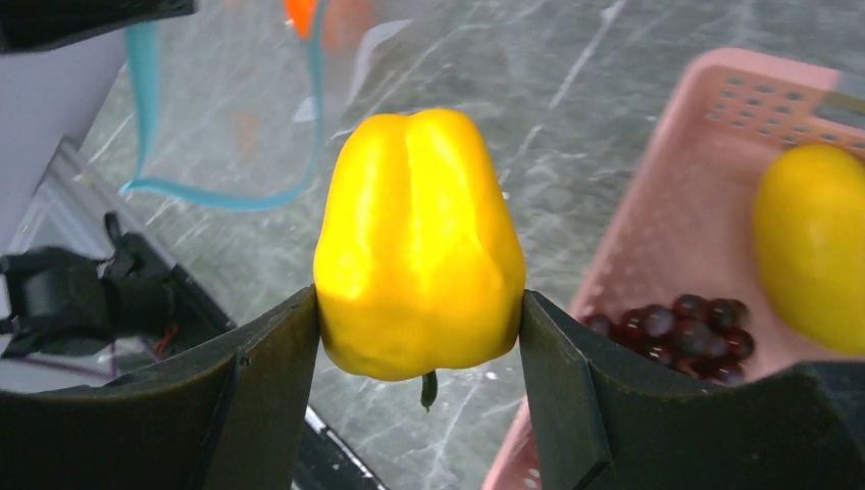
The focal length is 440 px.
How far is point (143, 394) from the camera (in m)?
0.058
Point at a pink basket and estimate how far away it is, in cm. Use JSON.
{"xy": [749, 97], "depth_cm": 25.0}
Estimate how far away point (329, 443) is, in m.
0.393
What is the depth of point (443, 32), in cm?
39.0
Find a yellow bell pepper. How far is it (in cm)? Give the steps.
Location: (418, 264)
Opposite edges: (313, 274), (519, 246)
Size in pixels = √((519 - 313)² + (274 - 246)²) = 208 px
Physical size ≈ 6.4 cm
Distance = focal length · physical size / size in pixels = 440 · 6.4 / 208 = 13.5 cm
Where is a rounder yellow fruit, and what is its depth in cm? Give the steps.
Location: (809, 203)
Opposite edges: (808, 145), (808, 337)
Size in pixels = 337 - 145 = 192 px
Physical size ≈ 10.9 cm
Distance = focal length · physical size / size in pixels = 440 · 10.9 / 192 = 25.0 cm
